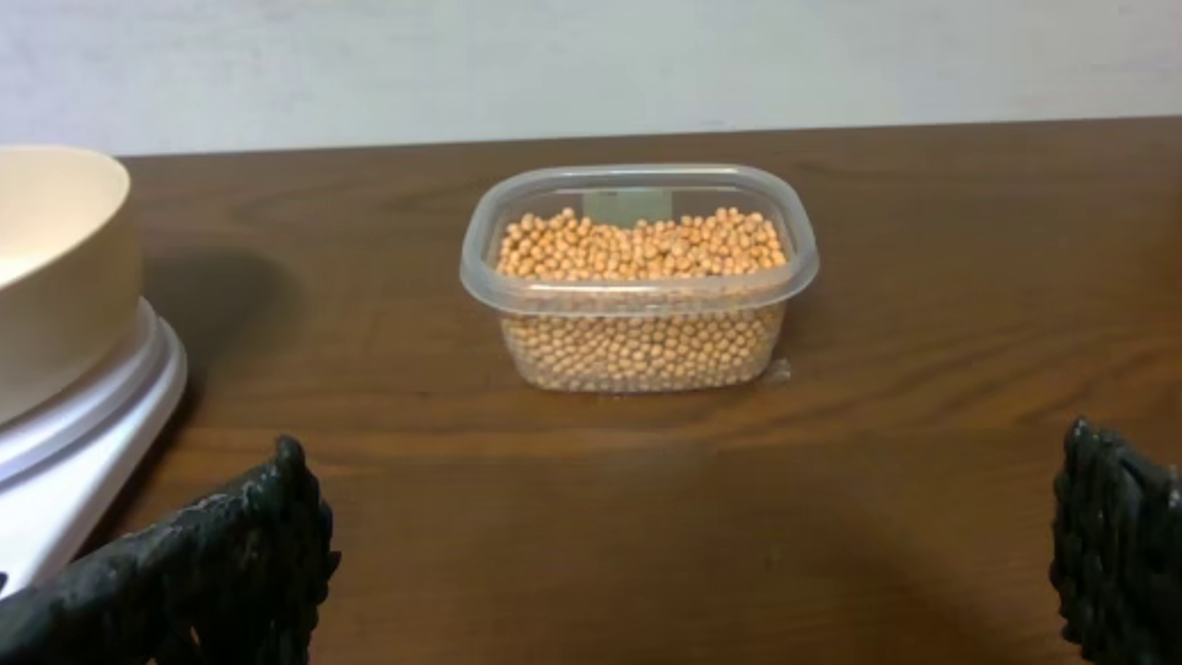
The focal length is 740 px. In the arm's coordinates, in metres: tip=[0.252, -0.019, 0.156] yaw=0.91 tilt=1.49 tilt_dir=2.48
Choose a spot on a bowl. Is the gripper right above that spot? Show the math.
Bowl: pixel (26, 292)
Spot straight below the gripper: below the image
Error right in the image: about -0.227 m
Error up in the image: about 0.147 m
Image right, in the arm's axes = (cos(yaw), sin(yaw)) = (cos(0.91), sin(0.91)) = (0.614, 0.790)
Image up, in the arm's axes = (-sin(yaw), cos(yaw)) = (-0.790, 0.614)
Move = error right * image right + error up * image up = -0.227 * (0.614, 0.790) + 0.147 * (-0.790, 0.614) = (-0.256, -0.089) m
Goal = tip + move = (0.252, -0.019) + (-0.256, -0.089) = (-0.004, -0.108) m
Distance to move = sqrt((-0.256)^2 + (-0.089)^2) = 0.271 m
Lined up (within 0.02 m)? 0.271 >= 0.02, so no
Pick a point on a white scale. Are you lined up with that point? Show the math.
White scale: pixel (39, 470)
Spot straight below the gripper: below the image
Error right in the image: about -0.245 m
Error up in the image: about 0.135 m
Image right, in the arm's axes = (cos(yaw), sin(yaw)) = (cos(0.91), sin(0.91)) = (0.614, 0.790)
Image up, in the arm's axes = (-sin(yaw), cos(yaw)) = (-0.790, 0.614)
Move = error right * image right + error up * image up = -0.245 * (0.614, 0.790) + 0.135 * (-0.790, 0.614) = (-0.257, -0.111) m
Goal = tip + move = (0.252, -0.019) + (-0.257, -0.111) = (-0.005, -0.130) m
Distance to move = sqrt((-0.257)^2 + (-0.111)^2) = 0.280 m
Lined up (within 0.02 m)? 0.280 >= 0.02, so no
